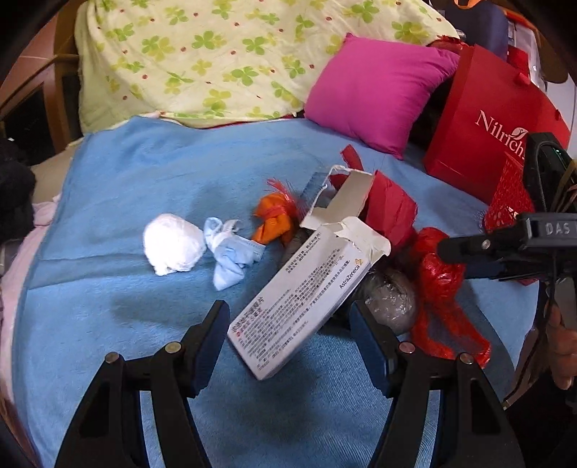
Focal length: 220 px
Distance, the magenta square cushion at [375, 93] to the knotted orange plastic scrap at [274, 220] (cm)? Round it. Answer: ~43 cm
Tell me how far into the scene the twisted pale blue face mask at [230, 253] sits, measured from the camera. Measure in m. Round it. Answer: ~0.18 m
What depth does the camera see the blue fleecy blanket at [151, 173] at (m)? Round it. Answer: ~0.33 m
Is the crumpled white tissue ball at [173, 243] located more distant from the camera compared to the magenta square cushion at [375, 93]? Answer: no
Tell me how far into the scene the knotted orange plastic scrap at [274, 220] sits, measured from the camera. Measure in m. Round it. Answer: ~0.21 m
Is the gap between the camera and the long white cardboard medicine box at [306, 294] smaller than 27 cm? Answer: yes
